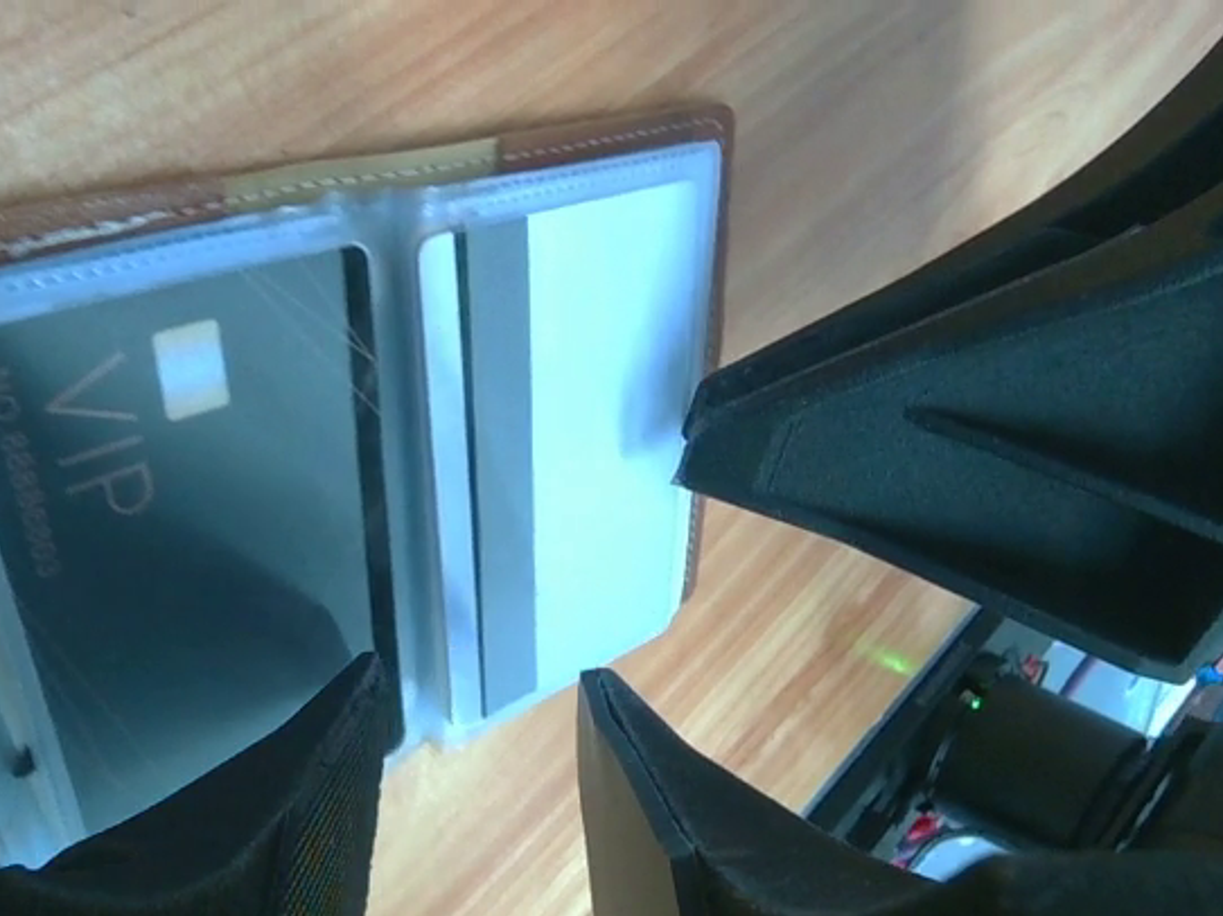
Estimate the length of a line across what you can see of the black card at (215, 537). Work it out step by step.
Physical span ≈ 5.0 cm
Opposite edges: (13, 586), (379, 498)
Span in pixels = √((379 − 13)² + (586 − 498)²) = 376 px
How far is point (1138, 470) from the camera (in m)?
0.141
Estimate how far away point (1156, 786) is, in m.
0.325
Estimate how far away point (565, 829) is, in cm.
23.8
